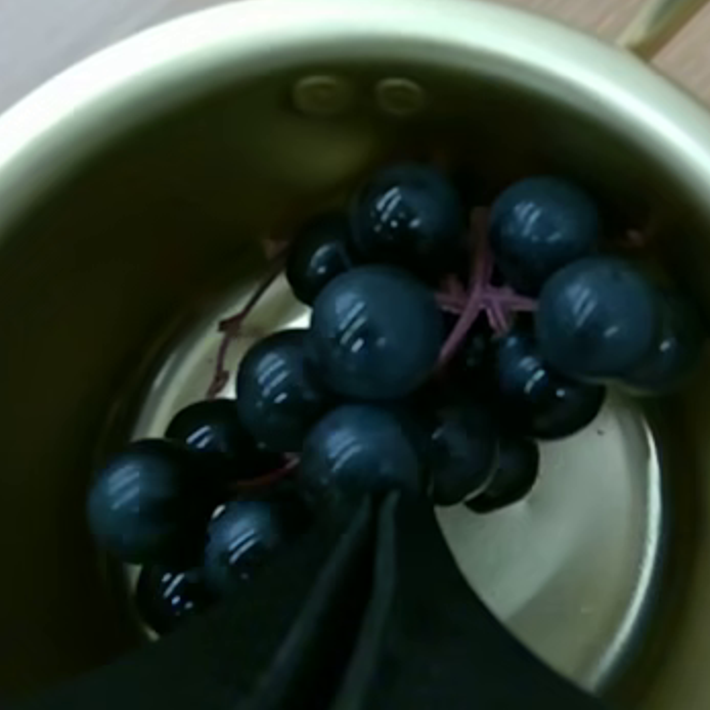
I'm about to grab the grape near (408, 336). How wide is it? (in cm) -> about 2.1 centimetres
camera to the grape near (408, 336) distance pls
(in cm) -> about 11.9 centimetres
Distance of the grape near (408, 336) relative to the open pot near (428, 9)? (in cm) -> about 5.2 centimetres
